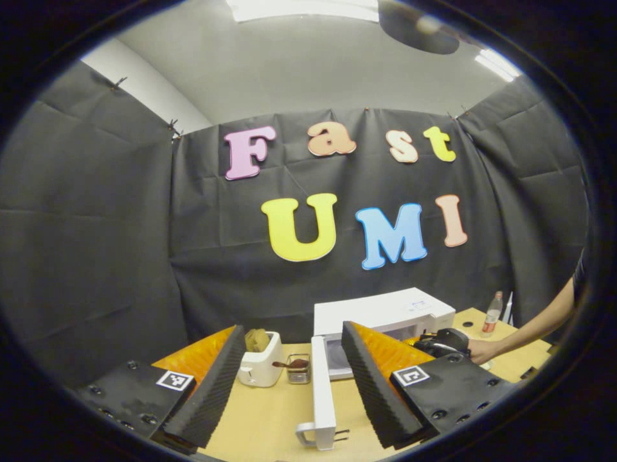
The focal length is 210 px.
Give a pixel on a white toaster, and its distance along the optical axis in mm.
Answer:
(261,360), 478 mm

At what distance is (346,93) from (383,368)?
281.6cm

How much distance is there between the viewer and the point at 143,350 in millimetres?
486

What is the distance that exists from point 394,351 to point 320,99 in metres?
2.818

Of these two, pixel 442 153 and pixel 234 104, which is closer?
pixel 442 153

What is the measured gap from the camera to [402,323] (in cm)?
48.7

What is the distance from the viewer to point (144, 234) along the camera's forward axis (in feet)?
2.305

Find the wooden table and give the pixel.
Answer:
[265,418]

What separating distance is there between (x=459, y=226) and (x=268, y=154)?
1.149 m

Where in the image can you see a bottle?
(493, 314)

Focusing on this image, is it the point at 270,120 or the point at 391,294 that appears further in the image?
the point at 270,120

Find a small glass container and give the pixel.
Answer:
[297,373]

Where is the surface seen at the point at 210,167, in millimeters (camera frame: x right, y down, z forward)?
(-520, -392, 967)

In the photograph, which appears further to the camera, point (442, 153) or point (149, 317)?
point (442, 153)

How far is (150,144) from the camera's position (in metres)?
0.762

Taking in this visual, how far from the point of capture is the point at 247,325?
2.729 ft

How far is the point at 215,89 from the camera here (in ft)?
5.648

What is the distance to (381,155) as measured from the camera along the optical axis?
1017 millimetres

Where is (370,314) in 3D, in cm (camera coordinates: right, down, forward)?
(20.1, 29.7, 57.8)

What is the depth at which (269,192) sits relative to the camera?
3.132ft

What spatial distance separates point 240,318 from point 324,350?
1.827 ft
